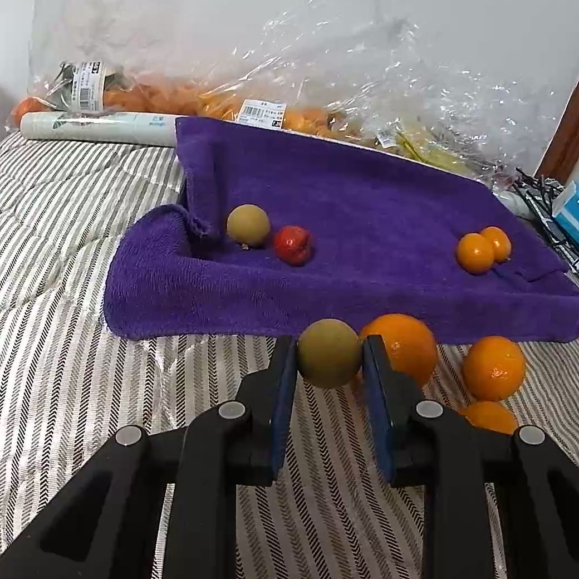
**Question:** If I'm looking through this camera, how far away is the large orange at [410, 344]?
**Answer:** Around 15.2 centimetres.

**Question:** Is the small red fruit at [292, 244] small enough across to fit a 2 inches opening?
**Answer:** yes

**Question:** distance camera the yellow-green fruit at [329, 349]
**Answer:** Somewhere near 11.1 centimetres.

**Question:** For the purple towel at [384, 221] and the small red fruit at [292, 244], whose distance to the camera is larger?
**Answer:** The purple towel.

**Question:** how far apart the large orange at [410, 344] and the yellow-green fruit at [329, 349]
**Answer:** roughly 5.6 centimetres

